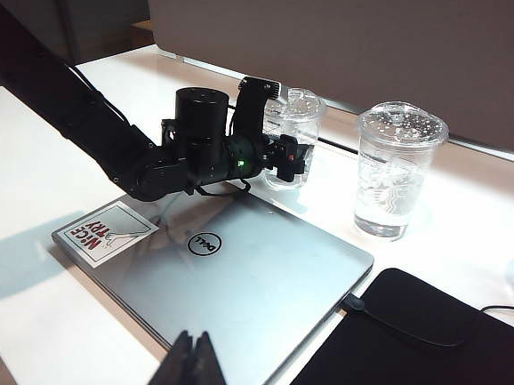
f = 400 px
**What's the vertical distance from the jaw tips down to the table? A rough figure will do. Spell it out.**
twenty-six centimetres

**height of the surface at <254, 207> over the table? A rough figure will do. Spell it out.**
two centimetres

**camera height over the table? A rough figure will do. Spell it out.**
thirty-four centimetres

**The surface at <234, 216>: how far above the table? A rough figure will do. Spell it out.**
two centimetres

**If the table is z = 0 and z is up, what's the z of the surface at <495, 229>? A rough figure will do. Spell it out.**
zero centimetres

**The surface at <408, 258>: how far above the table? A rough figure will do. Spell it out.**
zero centimetres

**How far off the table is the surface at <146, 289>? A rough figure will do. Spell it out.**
two centimetres

